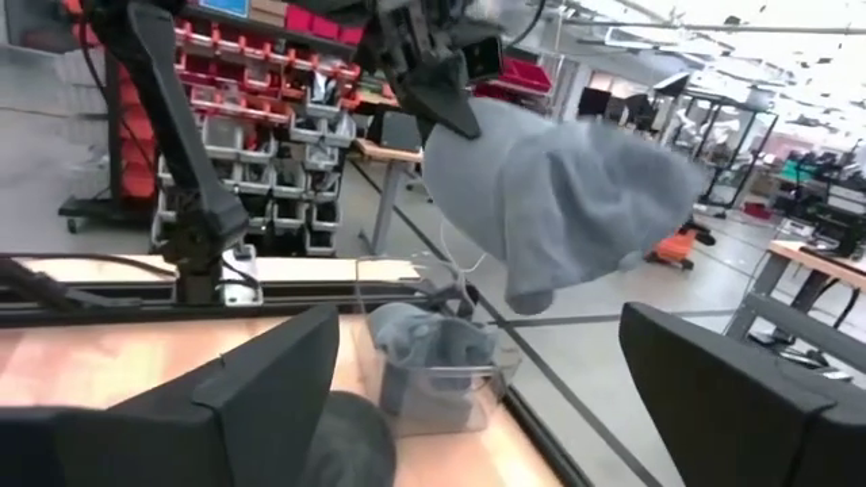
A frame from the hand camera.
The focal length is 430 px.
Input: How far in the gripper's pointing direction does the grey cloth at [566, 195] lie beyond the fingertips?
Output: 21.5 cm
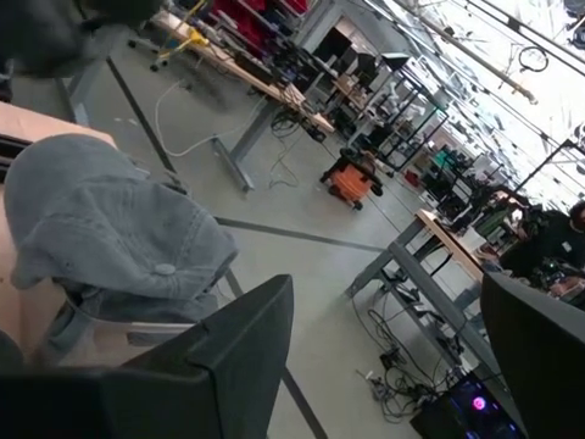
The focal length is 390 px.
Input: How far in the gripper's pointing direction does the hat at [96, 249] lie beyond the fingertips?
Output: 15.4 cm
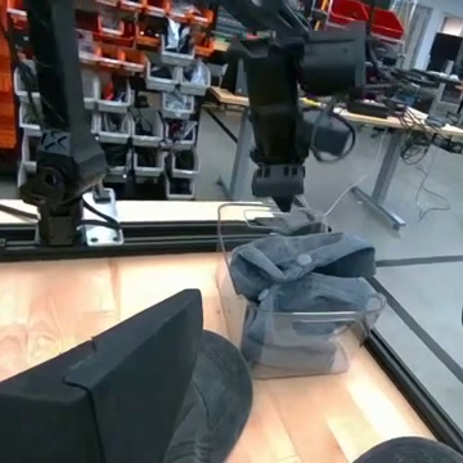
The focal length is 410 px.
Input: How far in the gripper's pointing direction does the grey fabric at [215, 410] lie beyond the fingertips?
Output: 20.3 cm
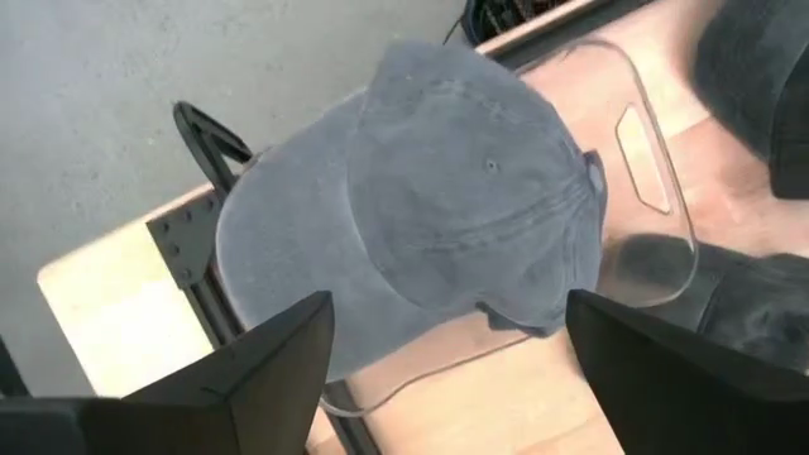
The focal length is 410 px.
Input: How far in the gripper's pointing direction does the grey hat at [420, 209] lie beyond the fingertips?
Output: 11.1 cm
